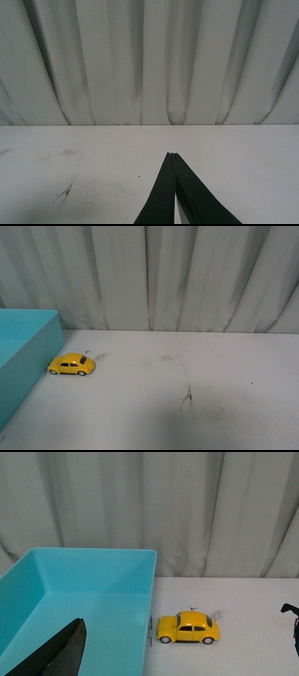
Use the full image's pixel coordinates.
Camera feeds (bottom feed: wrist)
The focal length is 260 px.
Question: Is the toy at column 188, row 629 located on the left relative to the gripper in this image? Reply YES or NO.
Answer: NO

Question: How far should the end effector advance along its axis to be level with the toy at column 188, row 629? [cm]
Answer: 23.0 centimeters

